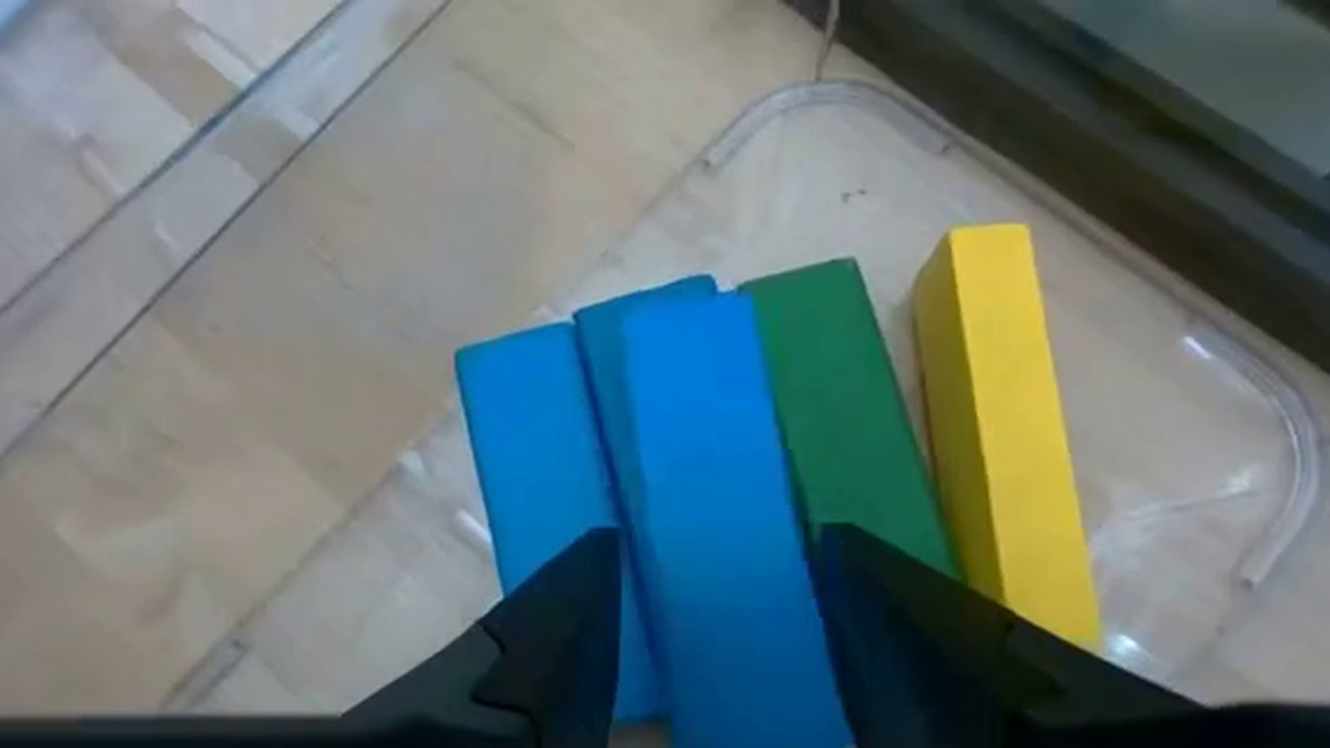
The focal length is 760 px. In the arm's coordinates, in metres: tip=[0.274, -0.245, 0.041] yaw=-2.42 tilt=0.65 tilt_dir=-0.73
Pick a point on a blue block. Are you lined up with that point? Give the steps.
Blue block: at (709, 527)
Going straight down, the gripper lands at: (721, 565)
Error right in the picture ≈ -0.002 m
Error up in the picture ≈ 0.007 m
Picture right, in the arm's axes = (cos(yaw), sin(yaw)) = (cos(-2.42), sin(-2.42)) = (-0.751, -0.661)
Picture up, in the arm's axes = (-sin(yaw), cos(yaw)) = (0.661, -0.751)
Move = error right · picture right + error up · picture up = -0.002 · (-0.751, -0.661) + 0.007 · (0.661, -0.751) = (0.006, -0.004) m
Target = tip + move = (0.274, -0.245) + (0.006, -0.004) = (0.280, -0.249) m
Length of the move = √(0.006² + (-0.004)²) = 0.007 m
Lined up (within 0.02 m)? 0.007 < 0.02, so yes
